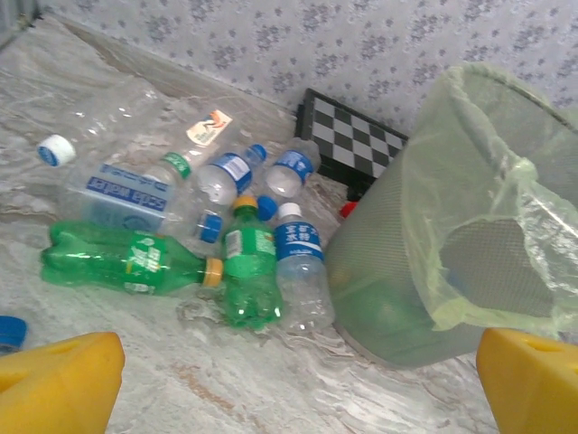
**Question:** In a horizontally flipped copy of this photo, which side would the yellow cap near [214, 272] be on compared with the blue label near [126, 194], left or right?
**Answer:** left

**Question:** To close the sideways distance to the blue label near [126, 194], should the arm shift left or right as seen by the wrist camera?
**Answer:** left

**Question:** In a Cartesian frame with y pointing up over the image, would subtracting the y of the blue cap near [259, 152] from the y of the yellow cap near [214, 272] give a positive or negative number?
**Answer:** negative

